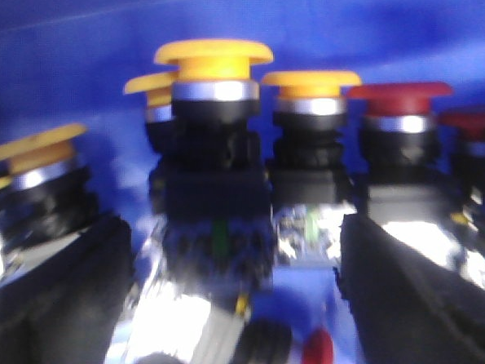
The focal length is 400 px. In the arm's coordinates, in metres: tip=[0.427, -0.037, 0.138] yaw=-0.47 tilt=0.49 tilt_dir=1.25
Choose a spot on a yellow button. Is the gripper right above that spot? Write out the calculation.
Yellow button: pixel (205, 59)
Going straight down, the gripper lands at: (229, 262)
Offset right in the picture ~ -0.008 m
Offset up in the picture ~ 0.063 m
Picture right, in the arm's axes = (cos(yaw), sin(yaw)) = (cos(-0.47), sin(-0.47)) = (0.892, -0.453)
Picture up, in the arm's axes = (-sin(yaw), cos(yaw)) = (0.453, 0.892)
Move = offset right * picture right + offset up * picture up = -0.008 * (0.892, -0.453) + 0.063 * (0.453, 0.892) = (0.021, 0.060) m
Target = tip + move = (0.427, -0.037) + (0.021, 0.060) = (0.448, 0.023) m
Length of the move = sqrt(0.021**2 + 0.060**2) = 0.064 m
Lined up (within 0.02 m)? 0.064 >= 0.02, so no
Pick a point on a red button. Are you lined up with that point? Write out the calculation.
Red button: pixel (400, 99)
Going straight down, the gripper lands at: (229, 262)
Offset right in the picture ~ 0.058 m
Offset up in the picture ~ 0.056 m
Picture right, in the arm's axes = (cos(yaw), sin(yaw)) = (cos(-0.47), sin(-0.47)) = (0.892, -0.453)
Picture up, in the arm's axes = (-sin(yaw), cos(yaw)) = (0.453, 0.892)
Move = offset right * picture right + offset up * picture up = 0.058 * (0.892, -0.453) + 0.056 * (0.453, 0.892) = (0.077, 0.024) m
Target = tip + move = (0.427, -0.037) + (0.077, 0.024) = (0.504, -0.013) m
Length of the move = sqrt(0.077**2 + 0.024**2) = 0.081 m
Lined up (within 0.02 m)? 0.081 >= 0.02, so no
